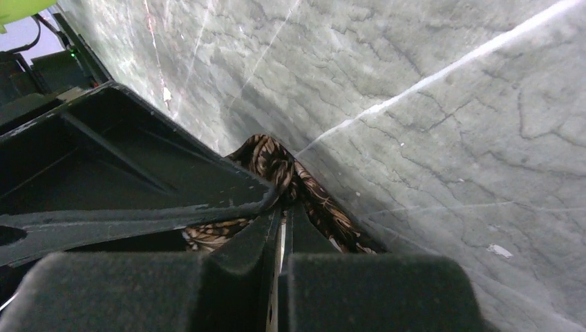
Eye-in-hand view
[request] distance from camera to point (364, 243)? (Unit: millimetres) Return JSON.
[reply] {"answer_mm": 116}
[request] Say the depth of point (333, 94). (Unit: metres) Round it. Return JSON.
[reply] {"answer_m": 0.10}
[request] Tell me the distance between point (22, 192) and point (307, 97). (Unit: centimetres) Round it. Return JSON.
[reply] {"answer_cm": 10}
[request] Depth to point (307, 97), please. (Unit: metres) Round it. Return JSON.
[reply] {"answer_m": 0.11}
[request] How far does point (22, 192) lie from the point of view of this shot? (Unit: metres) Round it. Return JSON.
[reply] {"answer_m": 0.10}
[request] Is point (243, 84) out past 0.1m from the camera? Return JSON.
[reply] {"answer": true}
